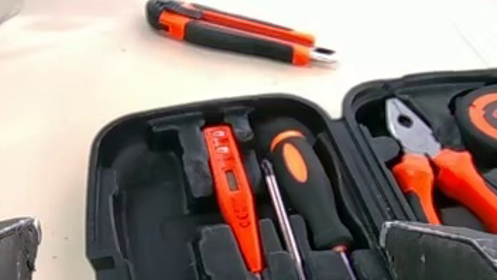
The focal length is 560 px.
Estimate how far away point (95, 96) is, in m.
0.40
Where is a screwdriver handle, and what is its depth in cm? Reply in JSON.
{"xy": [302, 177], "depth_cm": 29.8}
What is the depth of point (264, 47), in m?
0.41
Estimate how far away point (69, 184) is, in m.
0.34
